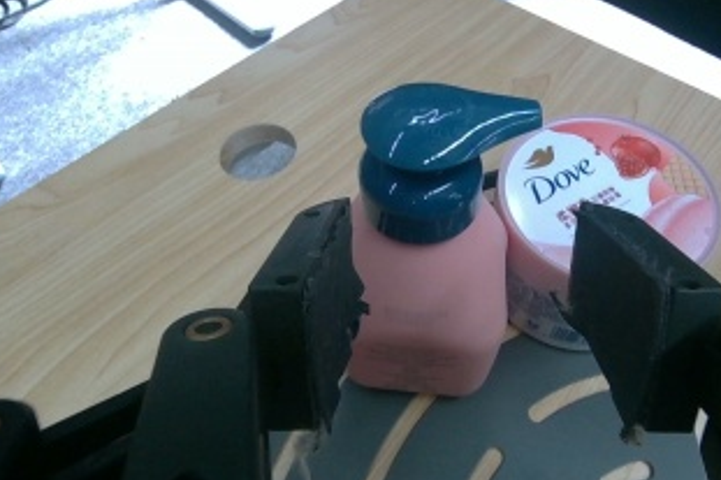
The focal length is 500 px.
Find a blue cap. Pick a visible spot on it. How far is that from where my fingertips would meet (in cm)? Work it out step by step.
Where the fingertips would meet: pixel (463, 254), depth ≈ 11.2 cm
Blue cap: pixel (432, 126), depth ≈ 13.4 cm
Forward = object depth - fingertip depth = 13.4 - 11.2 = 2.2 cm
Right of the fingertips ≈ -0.6 cm
Down from the fingertips ≈ -3.3 cm
Distance = sqrt(forward^2 + right^2 + down^2) = sqrt(2.2^2 + (-0.6)^2 + (-3.3)^2) = 4.0 cm
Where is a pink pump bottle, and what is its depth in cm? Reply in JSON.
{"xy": [430, 230], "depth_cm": 15.1}
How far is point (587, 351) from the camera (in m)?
0.250
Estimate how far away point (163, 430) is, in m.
0.053
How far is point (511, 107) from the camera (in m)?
0.135
